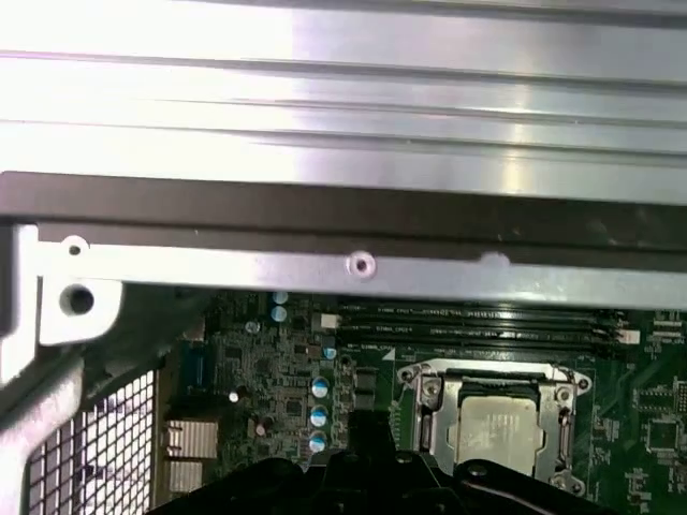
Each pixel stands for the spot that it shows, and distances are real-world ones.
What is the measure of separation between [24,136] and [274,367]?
0.627ft

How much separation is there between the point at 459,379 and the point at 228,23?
0.755 ft

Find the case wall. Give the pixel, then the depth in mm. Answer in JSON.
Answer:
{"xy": [354, 215], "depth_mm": 73}

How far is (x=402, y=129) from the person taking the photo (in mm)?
244

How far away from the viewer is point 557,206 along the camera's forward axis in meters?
0.073

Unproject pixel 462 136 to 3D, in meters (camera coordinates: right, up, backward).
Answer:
(0.069, 0.073, -0.246)

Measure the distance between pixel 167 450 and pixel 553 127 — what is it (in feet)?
0.874

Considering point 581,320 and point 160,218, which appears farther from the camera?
point 581,320

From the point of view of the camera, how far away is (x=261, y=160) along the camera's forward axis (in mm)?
241

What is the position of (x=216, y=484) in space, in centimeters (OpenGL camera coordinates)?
(-2.8, -5.0, -9.5)

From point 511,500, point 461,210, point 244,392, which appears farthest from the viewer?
point 244,392

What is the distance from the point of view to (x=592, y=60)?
9.30 inches

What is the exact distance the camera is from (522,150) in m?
0.245

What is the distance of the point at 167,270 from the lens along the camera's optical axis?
0.244 feet

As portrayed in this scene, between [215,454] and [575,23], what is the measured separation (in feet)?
0.971

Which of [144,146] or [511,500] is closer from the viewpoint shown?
[511,500]

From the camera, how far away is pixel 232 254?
74 millimetres

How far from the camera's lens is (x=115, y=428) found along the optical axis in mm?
156
